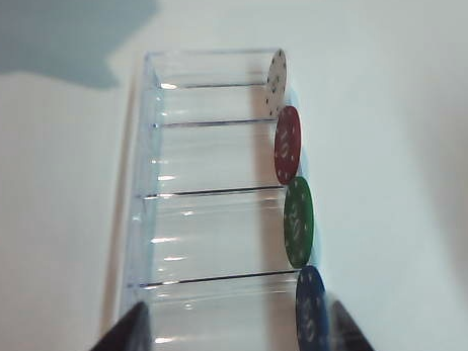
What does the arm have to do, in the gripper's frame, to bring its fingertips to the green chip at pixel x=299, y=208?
right: 14 mm, down: 49 mm, forward: 83 mm
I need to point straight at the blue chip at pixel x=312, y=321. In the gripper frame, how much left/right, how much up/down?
right: 19 mm, down: 68 mm
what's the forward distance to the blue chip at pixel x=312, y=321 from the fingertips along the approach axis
roughly 44 mm
